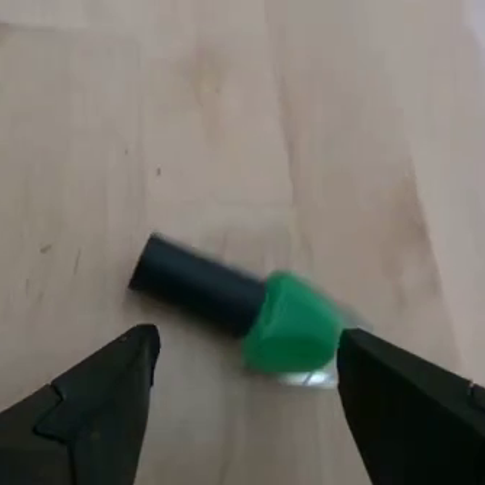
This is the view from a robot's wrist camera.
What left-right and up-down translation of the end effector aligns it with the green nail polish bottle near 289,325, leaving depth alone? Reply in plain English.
Correction is 1.2 centimeters to the right and 0.1 centimeters up.

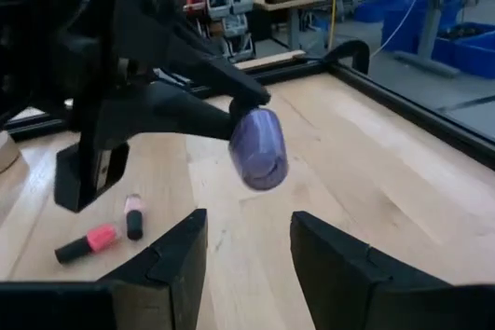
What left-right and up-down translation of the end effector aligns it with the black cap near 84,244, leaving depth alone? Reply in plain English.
Correction is 14.2 centimeters to the left and 11.6 centimeters down.

